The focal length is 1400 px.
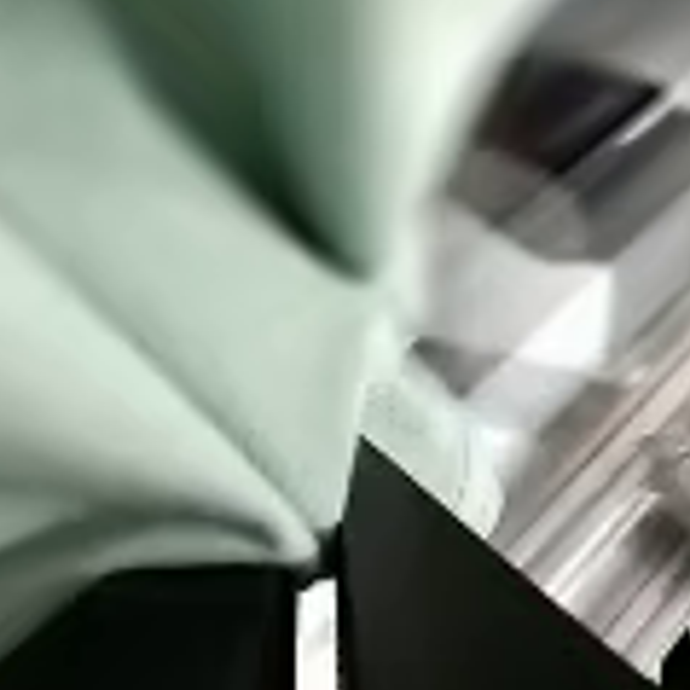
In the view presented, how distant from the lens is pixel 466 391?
390 mm

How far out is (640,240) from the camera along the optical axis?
0.43 meters

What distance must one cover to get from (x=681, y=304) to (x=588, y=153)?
116 mm

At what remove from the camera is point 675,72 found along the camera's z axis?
0.42 m

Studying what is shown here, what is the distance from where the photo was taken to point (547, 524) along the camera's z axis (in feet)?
1.55

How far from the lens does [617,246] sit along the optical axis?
1.392 feet

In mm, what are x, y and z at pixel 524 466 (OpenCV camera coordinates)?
(58, 39, 456)

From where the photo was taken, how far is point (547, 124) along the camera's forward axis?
14.68 inches

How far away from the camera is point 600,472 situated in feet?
1.60

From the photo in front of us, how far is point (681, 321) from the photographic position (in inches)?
20.12

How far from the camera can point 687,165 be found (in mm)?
443

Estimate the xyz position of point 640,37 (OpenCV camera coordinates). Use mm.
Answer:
(84, -87, 393)

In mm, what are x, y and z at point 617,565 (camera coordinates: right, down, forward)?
(103, 83, 534)
